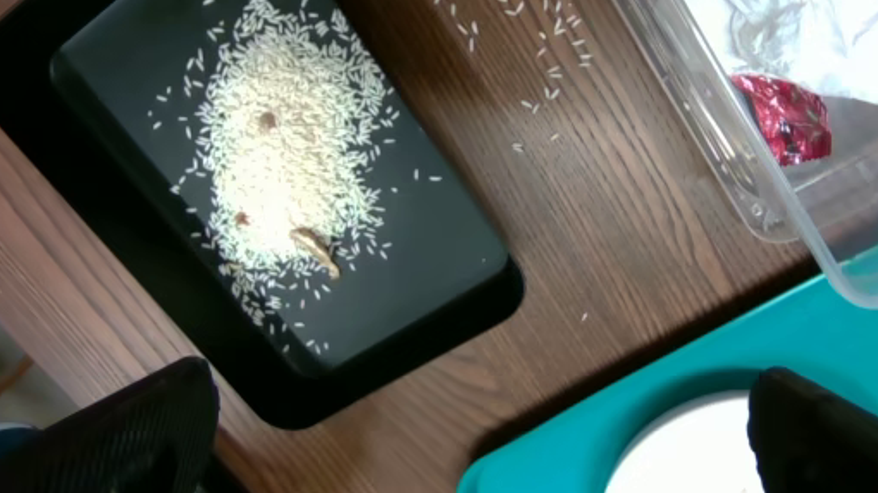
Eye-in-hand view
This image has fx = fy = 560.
fingertips → the black tray at (73, 62) - 340 mm
